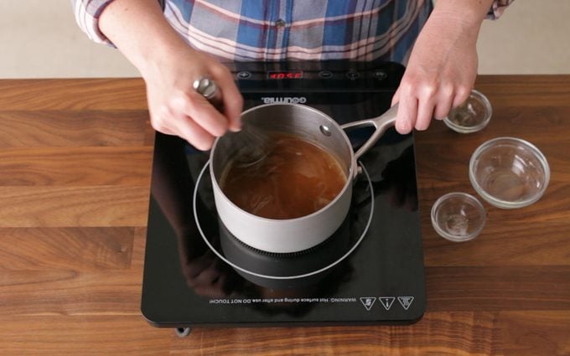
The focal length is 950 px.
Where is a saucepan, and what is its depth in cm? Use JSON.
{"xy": [307, 131], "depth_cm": 104.4}
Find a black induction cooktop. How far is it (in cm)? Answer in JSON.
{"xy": [312, 275], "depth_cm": 100.9}
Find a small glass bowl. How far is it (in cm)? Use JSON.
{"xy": [509, 172], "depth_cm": 110.4}
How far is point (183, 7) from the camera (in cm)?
118.8
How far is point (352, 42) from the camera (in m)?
1.20
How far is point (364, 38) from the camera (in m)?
1.21
